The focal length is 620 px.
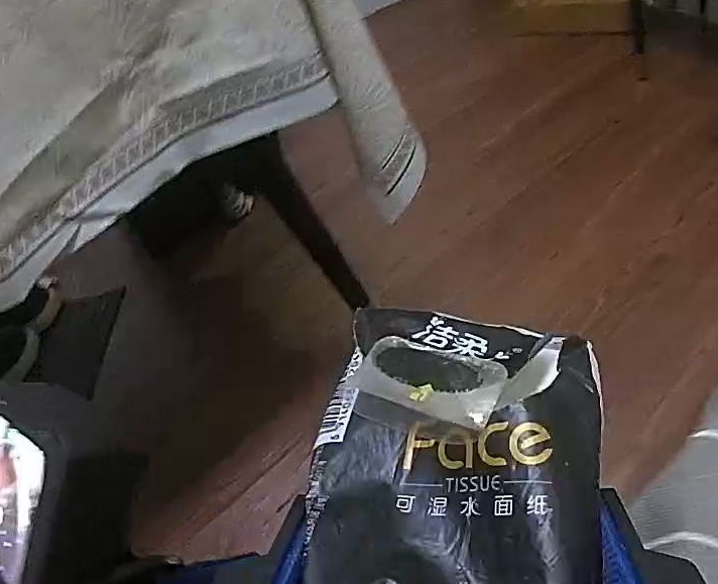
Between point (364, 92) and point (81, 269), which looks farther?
point (81, 269)

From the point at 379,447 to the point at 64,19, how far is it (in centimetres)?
43.6

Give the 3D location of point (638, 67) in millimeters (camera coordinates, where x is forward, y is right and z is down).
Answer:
(1309, 649, -556)

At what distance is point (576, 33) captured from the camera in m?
1.508

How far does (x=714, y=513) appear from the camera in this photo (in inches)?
5.31

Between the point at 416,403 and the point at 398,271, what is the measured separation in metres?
0.900

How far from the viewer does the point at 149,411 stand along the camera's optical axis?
95.8 centimetres

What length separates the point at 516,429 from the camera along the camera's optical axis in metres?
0.110

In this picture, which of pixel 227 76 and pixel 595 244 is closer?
pixel 227 76

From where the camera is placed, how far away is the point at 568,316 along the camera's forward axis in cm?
85.4

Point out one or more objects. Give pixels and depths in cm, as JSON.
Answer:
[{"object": "black tissue pack", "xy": [457, 490], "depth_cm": 10.5}]

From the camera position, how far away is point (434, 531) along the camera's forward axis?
10.1 centimetres

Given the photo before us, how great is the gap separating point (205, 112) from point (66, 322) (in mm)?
872

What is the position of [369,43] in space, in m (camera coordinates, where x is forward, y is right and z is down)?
(0.534, 0.004, -0.226)

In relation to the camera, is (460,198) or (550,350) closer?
(550,350)

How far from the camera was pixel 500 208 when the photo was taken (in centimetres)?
105.8

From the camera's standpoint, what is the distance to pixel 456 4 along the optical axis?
6.126 ft

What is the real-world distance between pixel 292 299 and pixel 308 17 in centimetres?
60.1
